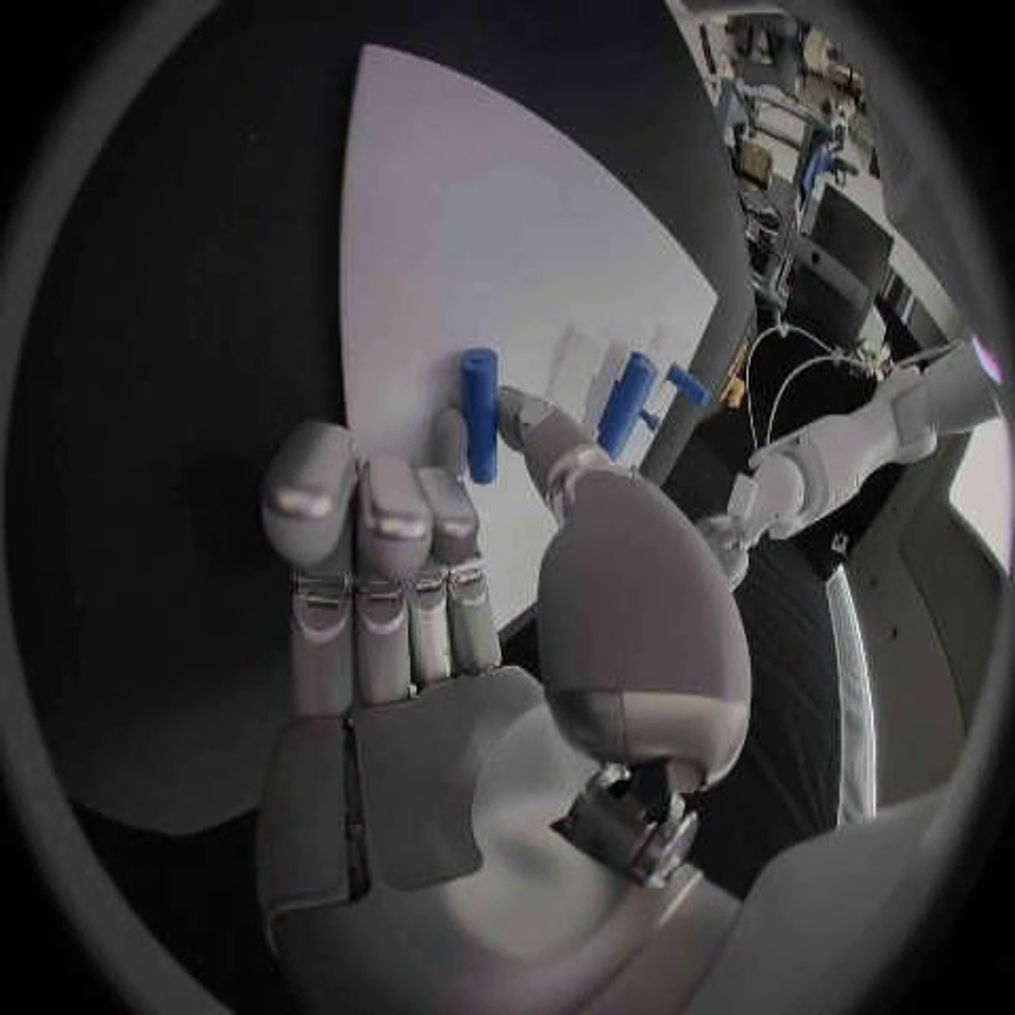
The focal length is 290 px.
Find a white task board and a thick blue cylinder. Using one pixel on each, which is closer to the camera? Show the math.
White task board: at (470, 220), depth: about 7.6 cm
Thick blue cylinder: at (476, 364), depth: about 10.1 cm
Comparison: 7.6 < 10.1
Closer: white task board
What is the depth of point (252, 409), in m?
0.066
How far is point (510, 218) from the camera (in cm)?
8.3
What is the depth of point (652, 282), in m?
0.156
